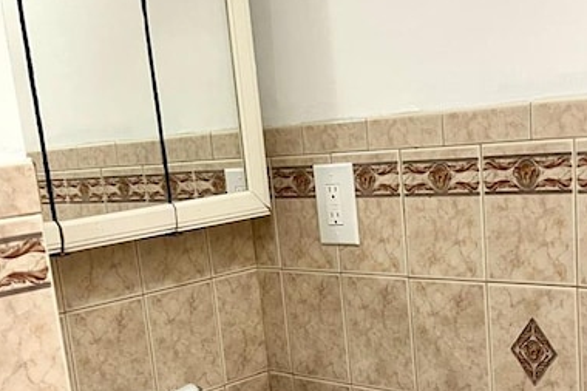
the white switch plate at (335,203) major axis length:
0.4 feet.
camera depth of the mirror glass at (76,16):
6.3 feet.
